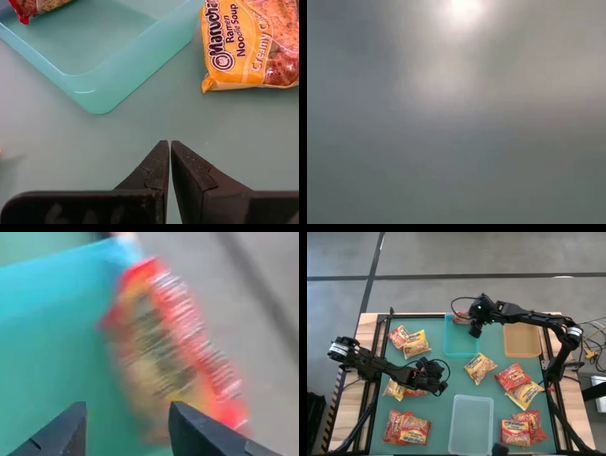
What's the distance from the claw tips to the red ramen packet @ x=177, y=353? I need it in meters. Digits only. 0.112
